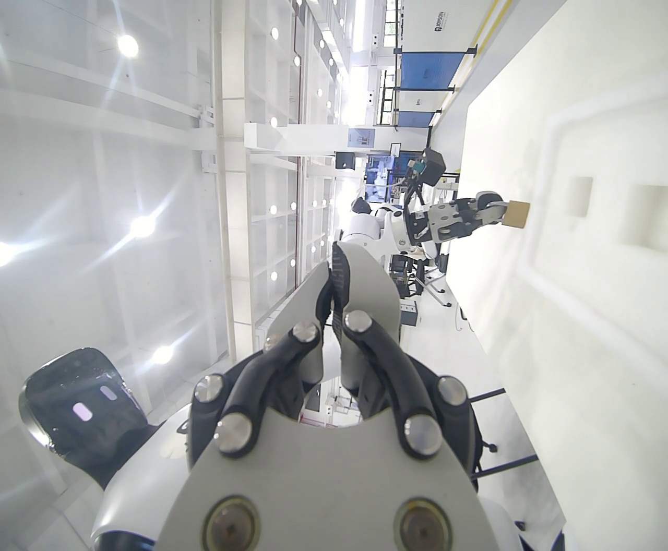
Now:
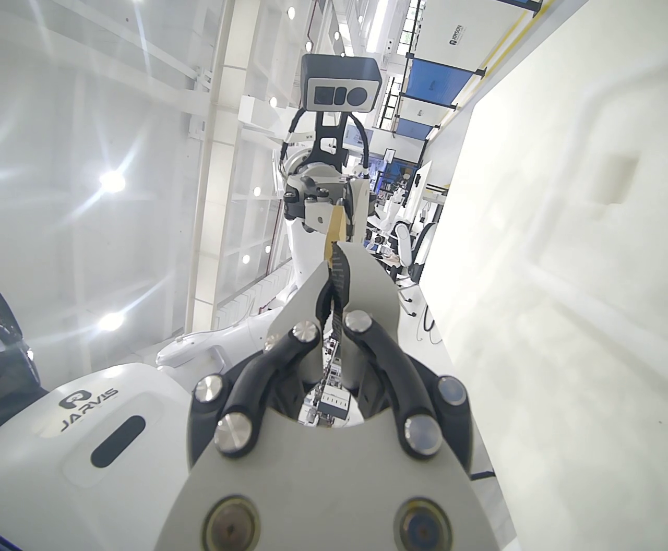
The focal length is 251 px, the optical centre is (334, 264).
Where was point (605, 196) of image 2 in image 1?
[575, 210]
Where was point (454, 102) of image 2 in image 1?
[451, 84]
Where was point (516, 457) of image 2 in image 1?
[544, 429]
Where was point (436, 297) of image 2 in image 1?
[463, 288]
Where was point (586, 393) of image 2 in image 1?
[587, 370]
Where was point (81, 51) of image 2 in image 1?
[94, 114]
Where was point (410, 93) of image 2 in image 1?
[405, 86]
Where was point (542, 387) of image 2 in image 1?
[555, 368]
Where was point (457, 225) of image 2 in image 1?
hidden
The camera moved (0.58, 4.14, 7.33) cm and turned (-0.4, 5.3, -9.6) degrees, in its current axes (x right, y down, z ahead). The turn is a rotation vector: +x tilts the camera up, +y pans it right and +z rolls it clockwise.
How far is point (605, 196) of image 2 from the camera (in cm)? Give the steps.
In image 1: (575, 210)
Lens distortion: too large to triangulate
Depth ≈ 19.6 cm
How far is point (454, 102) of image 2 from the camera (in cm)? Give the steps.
In image 1: (451, 84)
Lens distortion: too large to triangulate
Depth ≈ 407.8 cm
